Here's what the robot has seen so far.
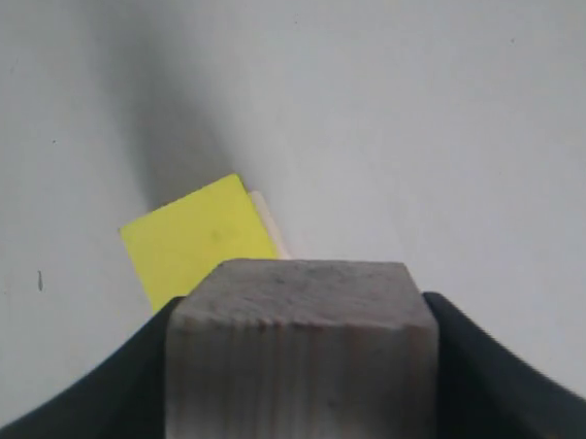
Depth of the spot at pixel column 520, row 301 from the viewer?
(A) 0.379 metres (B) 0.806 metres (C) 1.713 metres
(A) 0.379 metres
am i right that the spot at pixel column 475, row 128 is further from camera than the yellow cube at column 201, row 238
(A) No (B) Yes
(B) Yes
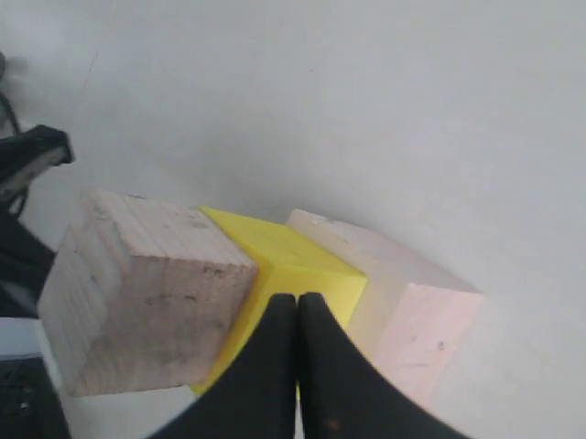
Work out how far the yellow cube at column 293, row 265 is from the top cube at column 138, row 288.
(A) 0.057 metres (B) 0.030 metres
(A) 0.057 metres
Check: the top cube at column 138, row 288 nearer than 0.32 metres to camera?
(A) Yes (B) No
(A) Yes
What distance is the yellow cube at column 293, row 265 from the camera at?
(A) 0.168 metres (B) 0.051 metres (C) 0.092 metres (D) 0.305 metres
(A) 0.168 metres
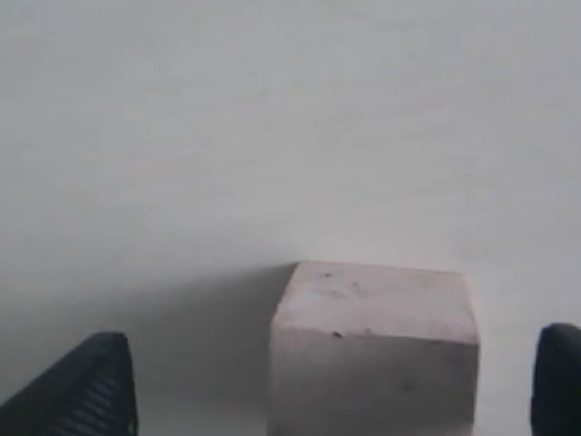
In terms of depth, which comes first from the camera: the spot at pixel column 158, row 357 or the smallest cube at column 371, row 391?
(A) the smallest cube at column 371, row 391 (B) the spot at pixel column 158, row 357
(A) the smallest cube at column 371, row 391
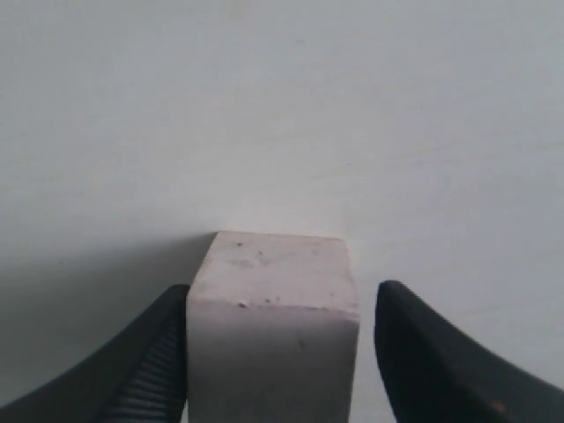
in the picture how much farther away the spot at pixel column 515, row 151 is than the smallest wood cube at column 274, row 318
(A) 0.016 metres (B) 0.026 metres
(B) 0.026 metres
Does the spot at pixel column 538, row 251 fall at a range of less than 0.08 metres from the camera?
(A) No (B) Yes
(A) No
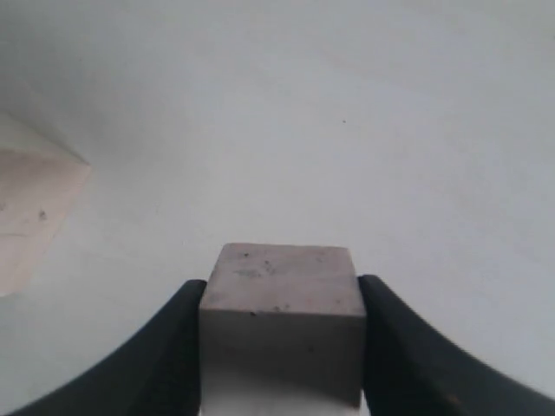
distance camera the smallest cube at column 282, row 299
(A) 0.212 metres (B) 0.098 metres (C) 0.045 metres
(B) 0.098 metres
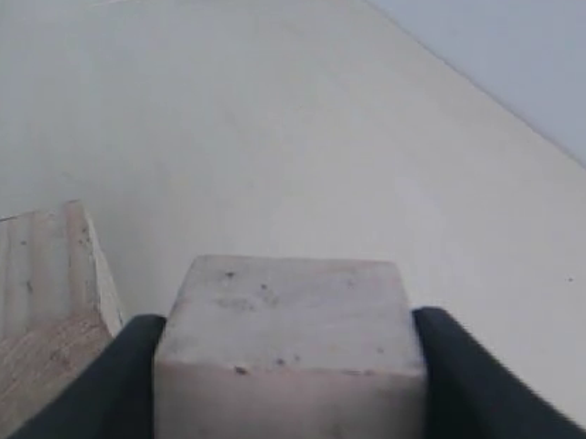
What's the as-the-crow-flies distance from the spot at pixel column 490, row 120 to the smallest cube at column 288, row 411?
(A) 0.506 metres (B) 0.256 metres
(A) 0.506 metres
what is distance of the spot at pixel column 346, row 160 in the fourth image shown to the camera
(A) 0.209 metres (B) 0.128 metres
(B) 0.128 metres
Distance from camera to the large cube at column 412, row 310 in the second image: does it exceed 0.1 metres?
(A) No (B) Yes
(B) Yes
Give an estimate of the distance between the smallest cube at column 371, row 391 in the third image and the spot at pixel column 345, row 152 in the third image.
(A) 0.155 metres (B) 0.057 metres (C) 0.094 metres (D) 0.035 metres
(B) 0.057 metres
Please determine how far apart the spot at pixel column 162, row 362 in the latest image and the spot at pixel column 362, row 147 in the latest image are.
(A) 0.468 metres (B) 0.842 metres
(A) 0.468 metres
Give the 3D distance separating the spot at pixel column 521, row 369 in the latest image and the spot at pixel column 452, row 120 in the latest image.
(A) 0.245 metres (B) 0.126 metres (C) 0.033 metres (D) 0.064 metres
(A) 0.245 metres
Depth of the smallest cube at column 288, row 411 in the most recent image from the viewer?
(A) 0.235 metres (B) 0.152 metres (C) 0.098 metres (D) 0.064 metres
(C) 0.098 metres
